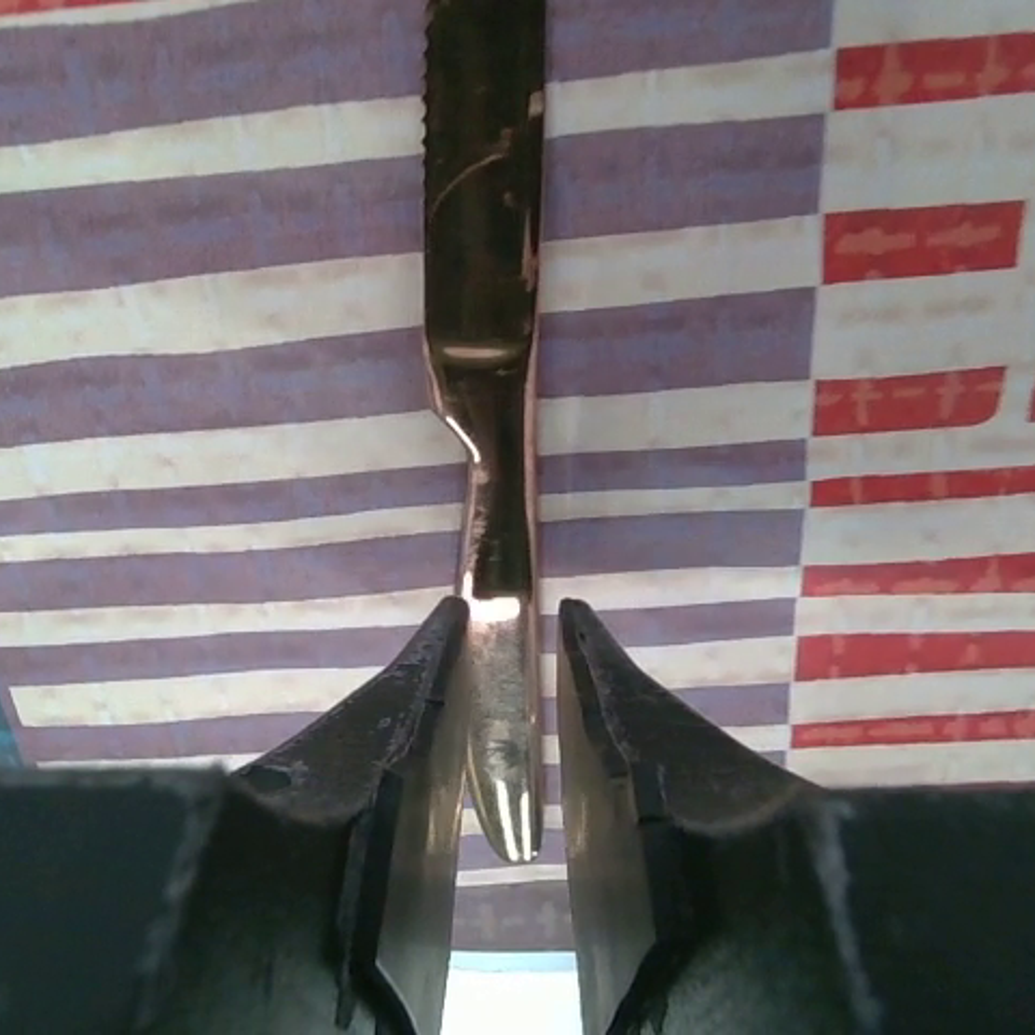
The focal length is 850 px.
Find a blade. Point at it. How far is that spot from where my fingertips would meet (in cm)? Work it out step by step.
Where the fingertips would meet: at (511, 612), depth ≈ 14.9 cm
Blade: at (484, 44), depth ≈ 12.4 cm
Ahead = object depth - fingertip depth = 12.4 - 14.9 = -2.5 cm
Right of the fingertips ≈ -0.4 cm
Down from the fingertips ≈ -8.7 cm
Straight-line distance = √(ahead² + right² + down²) = √((-2.5)² + (-0.4)² + (-8.7)²) = 9.1 cm
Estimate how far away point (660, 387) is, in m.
0.148
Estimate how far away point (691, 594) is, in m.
0.163
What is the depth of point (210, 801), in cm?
3.4
